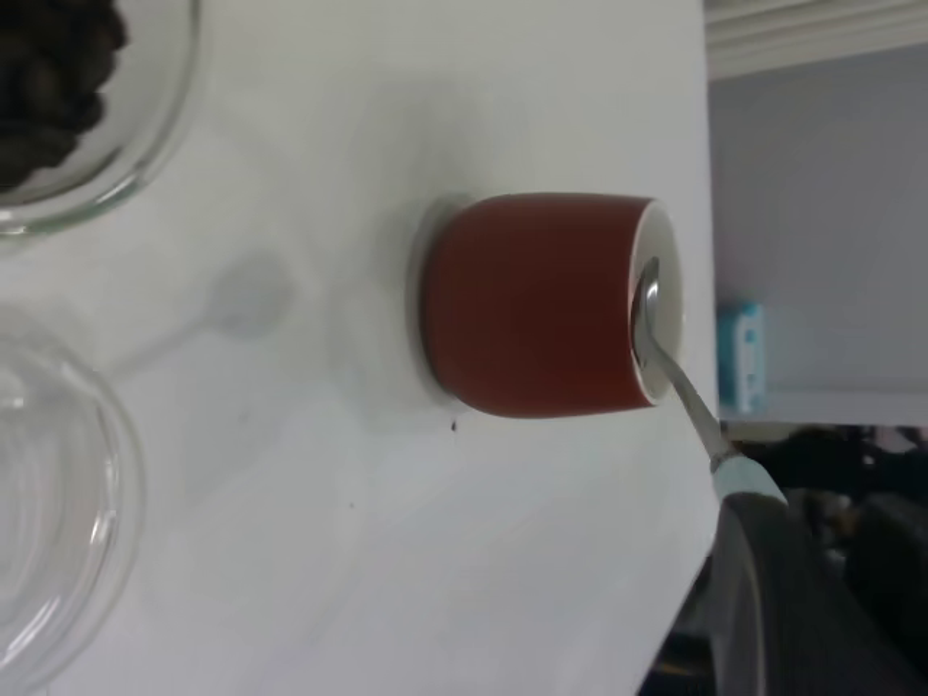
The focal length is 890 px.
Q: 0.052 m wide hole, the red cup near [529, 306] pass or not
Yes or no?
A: No
